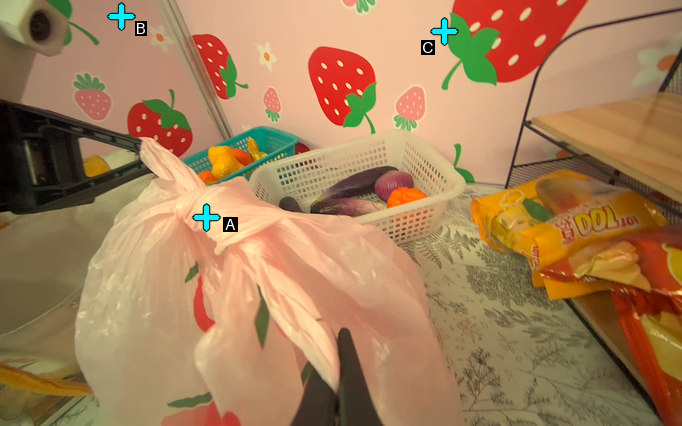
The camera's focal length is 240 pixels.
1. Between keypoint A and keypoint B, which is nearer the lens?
keypoint A
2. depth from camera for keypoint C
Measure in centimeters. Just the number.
42.0
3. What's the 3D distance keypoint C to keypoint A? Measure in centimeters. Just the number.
48.9
